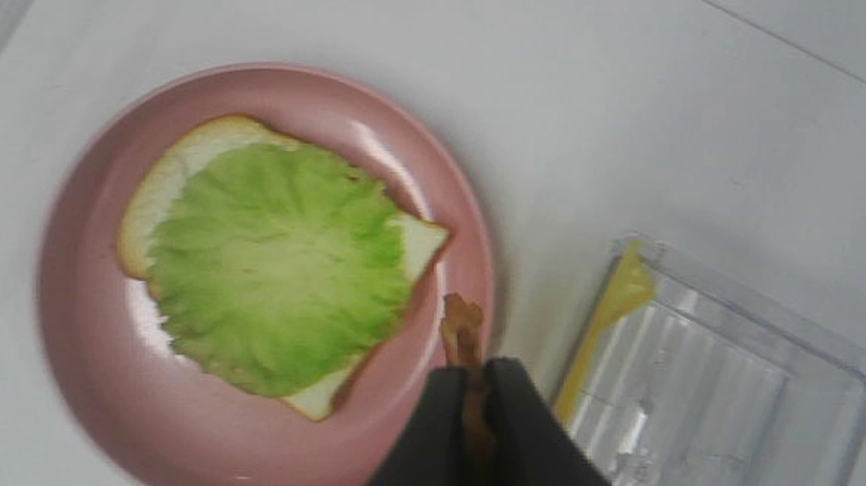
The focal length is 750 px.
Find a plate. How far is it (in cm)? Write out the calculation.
Pixel: (228, 452)
Endpoints: (109, 456), (398, 109)
Span in the image = sqrt((398 - 109)**2 + (456 - 109)**2) = 452 px
Real span ~ 20.1 cm
Distance = focal length * real span / span in the image = 750 * 20.1 / 452 = 33.4 cm
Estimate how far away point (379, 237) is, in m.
0.348
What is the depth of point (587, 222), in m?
0.386
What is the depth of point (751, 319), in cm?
38.6
